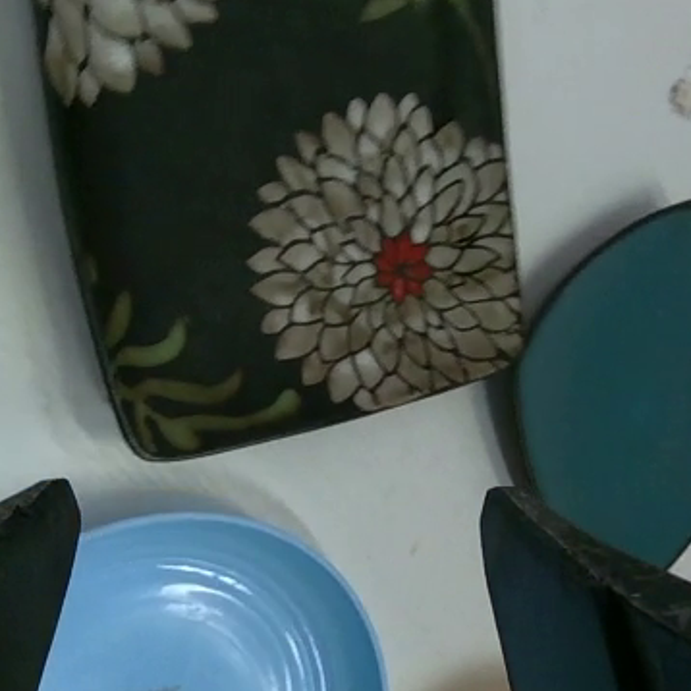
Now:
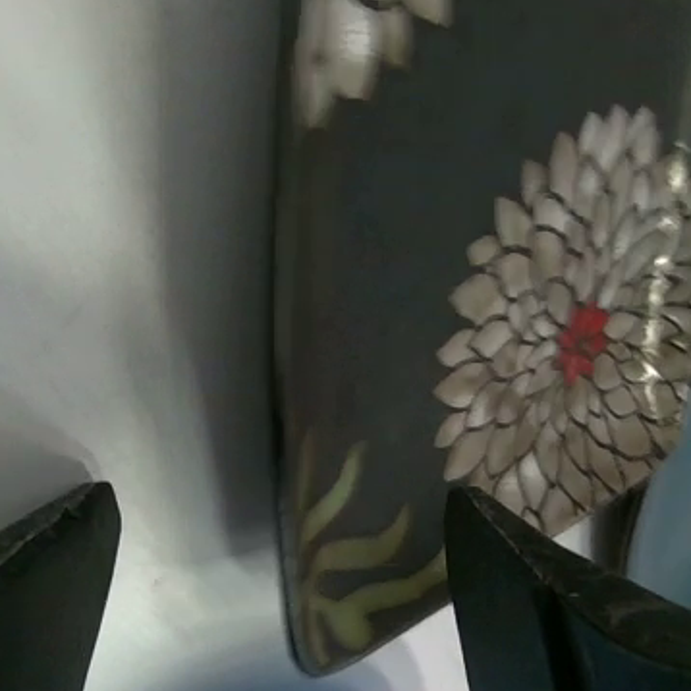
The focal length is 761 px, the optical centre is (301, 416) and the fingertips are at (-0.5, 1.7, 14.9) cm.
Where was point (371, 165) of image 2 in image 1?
[149, 131]
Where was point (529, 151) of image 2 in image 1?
[299, 125]
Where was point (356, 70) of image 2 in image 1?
[124, 76]
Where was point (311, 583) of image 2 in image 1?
[138, 395]
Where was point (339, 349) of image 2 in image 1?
[147, 248]
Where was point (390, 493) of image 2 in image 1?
[222, 359]
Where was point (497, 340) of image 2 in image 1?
[306, 258]
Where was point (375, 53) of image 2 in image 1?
[135, 66]
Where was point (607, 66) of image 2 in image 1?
[358, 69]
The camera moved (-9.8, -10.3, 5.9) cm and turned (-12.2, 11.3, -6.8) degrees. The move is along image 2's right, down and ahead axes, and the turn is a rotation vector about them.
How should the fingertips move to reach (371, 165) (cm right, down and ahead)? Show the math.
In image 1: (149, 131)
Lens distortion: small
Without the rotation = (149, 131) rotated by (12.2, -11.3, 6.8) degrees = (8, -129)
Parallax in x = 8 - 371 = -363 px
Pixels from centre = 8 - 301 = -293 px
Depth = (focal length × move right - pixels from centre × move ahead) / parallax = (761 × (-9.8) - (-293) × 5.9) / (-363) = (-7457.8 - (-1728.7)) / (-363) = -5729.1 / (-363) = 15.8 cm
Right of the camera = (x - centre x) × depth / focal length = (371 - 301) × 15.8 / 761 = 1.5 cm
Down from the camera = (y - centre y) × depth / focal length = (165 - 416) × 15.8 / 761 = -5.2 cm
From the fingertips = (right, down, depth) - fingertips = (1.5, -5.2, 15.8) - (-0.5, 1.7, 14.9) = (2.0, -6.9, 0.9) cm
Between the fingers? no
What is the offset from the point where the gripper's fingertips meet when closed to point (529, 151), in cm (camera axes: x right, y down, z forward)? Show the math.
In image 1: (299, 125)
Lens distortion: small
Without the rotation = (299, 125) rotated by (12.2, -11.3, 6.8) degrees = (188, -95)
Parallax in x = 188 - 529 = -341 px
Pixels from centre = 188 - 301 = -113 px
Depth = (focal length × move right - pixels from centre × move ahead) / parallax = (761 × (-9.8) - (-113) × 5.9) / (-341) = (-7457.8 - (-666.7)) / (-341) = -6791.1 / (-341) = 19.9 cm
Right of the camera = (x - centre x) × depth / focal length = (529 - 301) × 19.9 / 761 = 6.0 cm
Down from the camera = (y - centre y) × depth / focal length = (151 - 416) × 19.9 / 761 = -6.9 cm
From the fingertips = (right, down, depth) - fingertips = (6.0, -6.9, 19.9) - (-0.5, 1.7, 14.9) = (6.5, -8.6, 5.0) cm
Between the fingers? no
